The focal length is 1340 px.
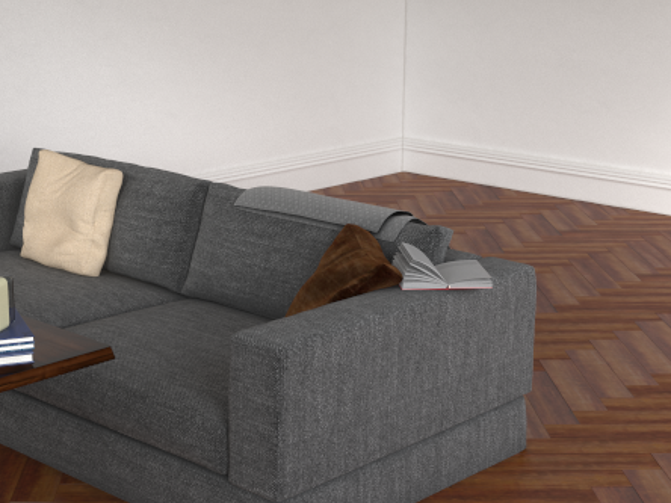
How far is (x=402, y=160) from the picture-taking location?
9.54m

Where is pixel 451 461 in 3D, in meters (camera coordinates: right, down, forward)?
(0.36, 0.66, 4.27)

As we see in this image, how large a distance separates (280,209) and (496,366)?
0.96m

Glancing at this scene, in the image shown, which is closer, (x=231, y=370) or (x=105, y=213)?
(x=231, y=370)

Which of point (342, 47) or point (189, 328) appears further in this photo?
point (342, 47)

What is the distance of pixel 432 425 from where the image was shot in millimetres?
4158

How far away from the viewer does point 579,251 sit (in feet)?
24.0

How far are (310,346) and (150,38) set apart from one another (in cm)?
435

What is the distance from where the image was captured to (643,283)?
22.0 ft

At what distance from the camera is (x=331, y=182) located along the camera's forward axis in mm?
9011

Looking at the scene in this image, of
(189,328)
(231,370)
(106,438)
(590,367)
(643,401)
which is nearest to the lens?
(231,370)

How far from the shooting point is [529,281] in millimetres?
4434

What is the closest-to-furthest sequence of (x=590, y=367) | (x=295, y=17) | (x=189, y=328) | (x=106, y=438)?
(x=106, y=438)
(x=189, y=328)
(x=590, y=367)
(x=295, y=17)

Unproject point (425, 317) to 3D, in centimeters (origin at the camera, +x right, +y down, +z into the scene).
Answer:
(27, 20, 403)

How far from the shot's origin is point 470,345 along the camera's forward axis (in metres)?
4.24

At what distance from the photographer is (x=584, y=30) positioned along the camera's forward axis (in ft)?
27.6

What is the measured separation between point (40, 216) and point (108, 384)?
1.49m

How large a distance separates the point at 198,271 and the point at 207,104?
127 inches

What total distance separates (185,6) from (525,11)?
2.28 metres

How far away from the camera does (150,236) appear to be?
515 centimetres

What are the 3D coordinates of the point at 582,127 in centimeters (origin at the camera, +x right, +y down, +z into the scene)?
(156, -78, 855)

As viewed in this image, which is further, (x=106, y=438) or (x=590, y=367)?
(x=590, y=367)

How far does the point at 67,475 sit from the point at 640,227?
4548 millimetres
